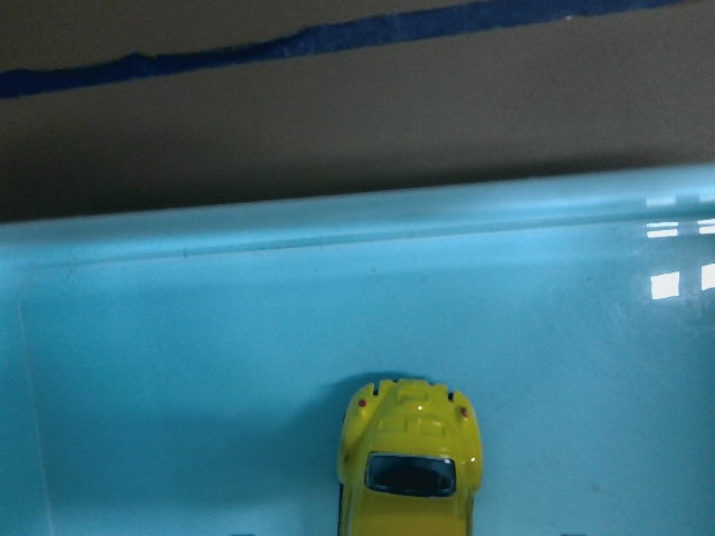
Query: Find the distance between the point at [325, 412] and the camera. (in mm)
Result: approx. 190 mm
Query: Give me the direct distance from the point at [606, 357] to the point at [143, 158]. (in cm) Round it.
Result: approx. 18 cm
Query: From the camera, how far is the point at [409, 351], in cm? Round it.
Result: approx. 19 cm
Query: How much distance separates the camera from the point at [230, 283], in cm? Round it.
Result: approx. 19 cm
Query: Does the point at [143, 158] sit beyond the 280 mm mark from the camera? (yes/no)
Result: no
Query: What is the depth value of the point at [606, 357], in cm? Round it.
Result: approx. 18 cm
